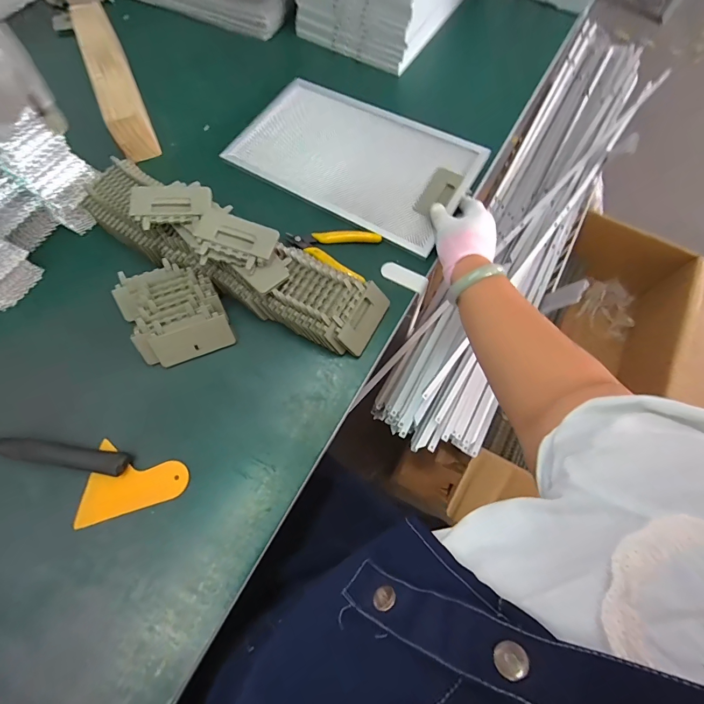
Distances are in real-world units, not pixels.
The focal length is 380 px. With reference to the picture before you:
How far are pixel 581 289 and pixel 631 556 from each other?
0.52m

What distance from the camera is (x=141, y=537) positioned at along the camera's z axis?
0.38m

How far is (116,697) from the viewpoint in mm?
328

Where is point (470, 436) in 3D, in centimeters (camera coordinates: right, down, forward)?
(18.0, 12.9, 57.3)

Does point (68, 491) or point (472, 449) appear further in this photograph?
point (472, 449)

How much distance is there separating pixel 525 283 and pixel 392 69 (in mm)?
429

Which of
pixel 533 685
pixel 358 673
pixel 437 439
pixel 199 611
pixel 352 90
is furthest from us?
pixel 352 90

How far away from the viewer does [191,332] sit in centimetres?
42.5

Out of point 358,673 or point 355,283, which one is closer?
point 358,673

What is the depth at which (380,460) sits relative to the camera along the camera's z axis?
1.19 meters

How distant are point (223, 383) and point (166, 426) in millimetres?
77

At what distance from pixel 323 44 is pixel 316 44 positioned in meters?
0.01

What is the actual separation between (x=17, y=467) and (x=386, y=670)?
1.361 ft

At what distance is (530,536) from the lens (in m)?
0.22

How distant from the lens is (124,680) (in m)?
0.33

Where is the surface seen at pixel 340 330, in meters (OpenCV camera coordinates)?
(-0.013, -0.025, 0.430)

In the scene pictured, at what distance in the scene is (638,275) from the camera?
2.718ft

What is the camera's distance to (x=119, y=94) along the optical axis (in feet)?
1.68

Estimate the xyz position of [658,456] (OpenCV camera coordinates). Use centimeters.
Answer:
(17.7, 6.0, 21.8)

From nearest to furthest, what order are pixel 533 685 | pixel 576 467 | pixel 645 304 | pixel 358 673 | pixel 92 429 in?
pixel 533 685 → pixel 358 673 → pixel 576 467 → pixel 92 429 → pixel 645 304

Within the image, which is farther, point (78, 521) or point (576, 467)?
point (78, 521)

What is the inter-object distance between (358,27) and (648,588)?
0.78 m

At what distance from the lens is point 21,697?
12.50 inches
